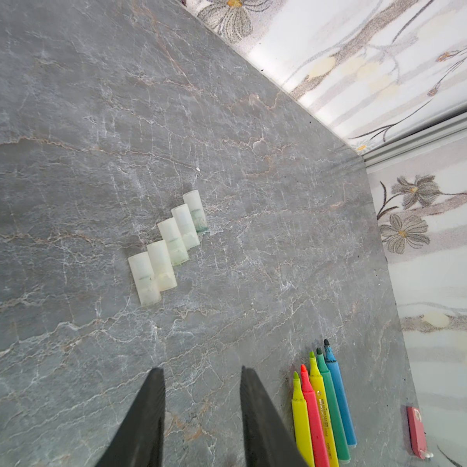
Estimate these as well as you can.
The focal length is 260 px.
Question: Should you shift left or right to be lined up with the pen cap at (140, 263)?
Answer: left

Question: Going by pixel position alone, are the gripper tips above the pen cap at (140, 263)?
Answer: no

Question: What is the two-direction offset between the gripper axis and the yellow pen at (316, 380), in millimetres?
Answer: right by 134, down by 196

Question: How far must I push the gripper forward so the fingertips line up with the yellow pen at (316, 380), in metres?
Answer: 0.137

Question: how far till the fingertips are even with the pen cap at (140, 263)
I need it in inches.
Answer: 3.9

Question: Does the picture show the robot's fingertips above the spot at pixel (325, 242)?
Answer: no

